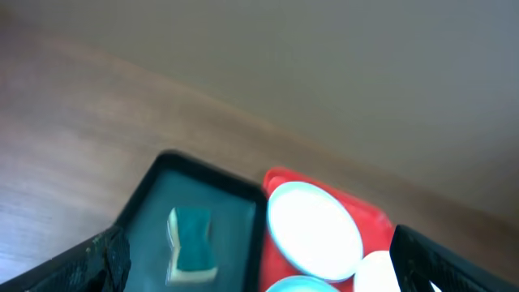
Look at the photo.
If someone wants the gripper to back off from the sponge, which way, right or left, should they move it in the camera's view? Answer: right
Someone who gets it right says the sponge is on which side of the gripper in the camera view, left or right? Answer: left
